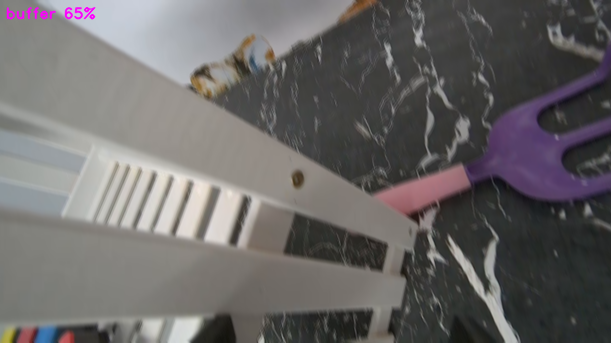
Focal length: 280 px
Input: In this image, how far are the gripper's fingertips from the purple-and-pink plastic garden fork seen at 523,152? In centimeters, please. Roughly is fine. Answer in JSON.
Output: {"answer_cm": 16}
